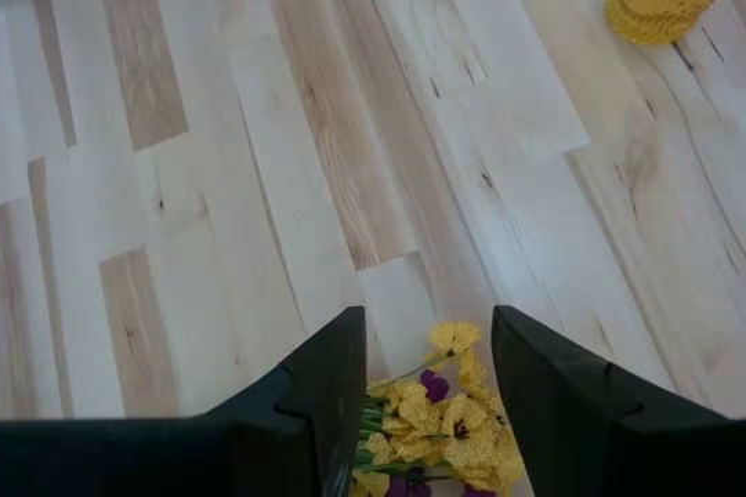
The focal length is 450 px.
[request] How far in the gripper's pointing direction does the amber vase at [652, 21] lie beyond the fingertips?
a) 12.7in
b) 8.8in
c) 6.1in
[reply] b)
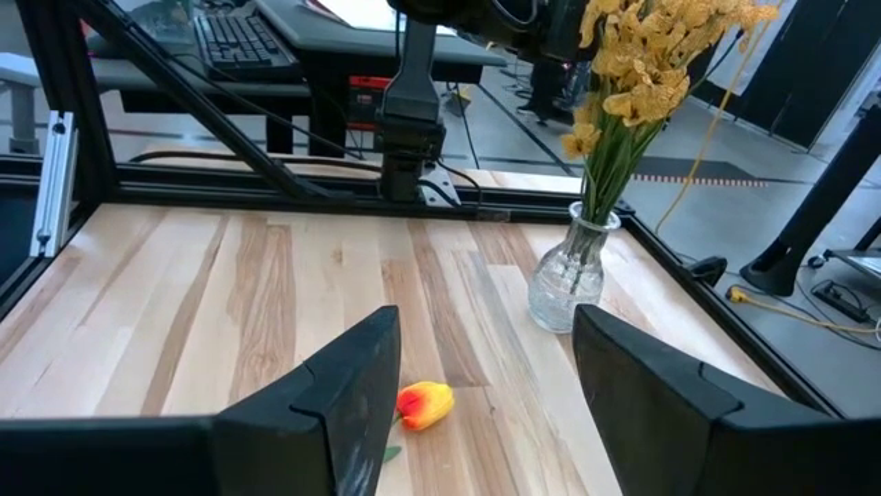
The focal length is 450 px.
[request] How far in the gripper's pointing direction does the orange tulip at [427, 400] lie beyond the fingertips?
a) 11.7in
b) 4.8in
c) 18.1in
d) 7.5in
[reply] d)
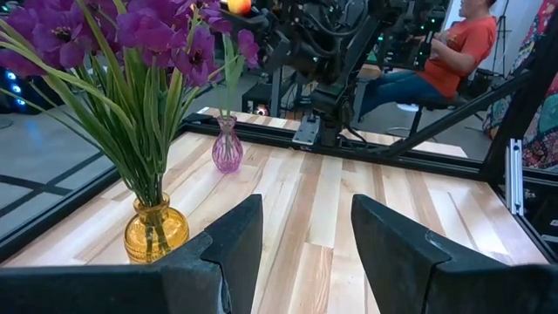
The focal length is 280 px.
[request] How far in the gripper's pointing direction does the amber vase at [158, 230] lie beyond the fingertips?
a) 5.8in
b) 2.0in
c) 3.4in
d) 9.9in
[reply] a)
